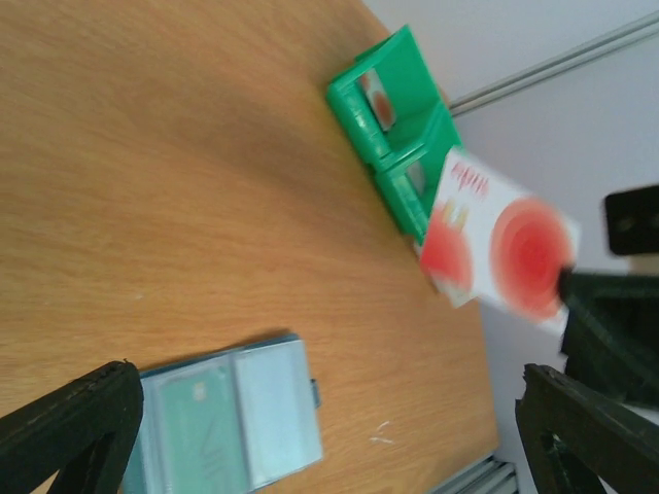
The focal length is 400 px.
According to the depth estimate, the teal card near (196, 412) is 0.258 meters from the camera.
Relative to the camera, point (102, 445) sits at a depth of 0.083 meters.
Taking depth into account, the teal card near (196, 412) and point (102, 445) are 0.192 meters apart.
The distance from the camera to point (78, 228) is 0.240 meters.
